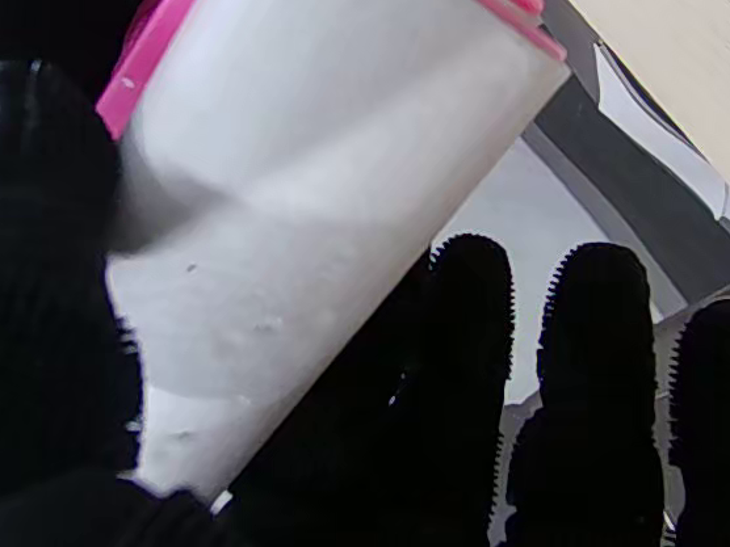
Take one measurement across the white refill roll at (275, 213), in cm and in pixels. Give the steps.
Physical size ≈ 4.2 cm
Edge pixels: (137, 110), (384, 295)
Apparent size = sqrt((384 - 137)^2 + (295 - 110)^2) = 309 px
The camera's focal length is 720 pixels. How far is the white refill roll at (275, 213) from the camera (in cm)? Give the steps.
Distance = focal length * physical size / apparent size = 720 * 4.2 / 309 = 9.8 cm
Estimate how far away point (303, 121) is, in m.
0.091
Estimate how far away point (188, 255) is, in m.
0.098
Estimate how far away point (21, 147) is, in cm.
8.2
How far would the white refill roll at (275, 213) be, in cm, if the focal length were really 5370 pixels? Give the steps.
Distance = focal length * physical size / apparent size = 5370 * 4.2 / 309 = 73.0 cm
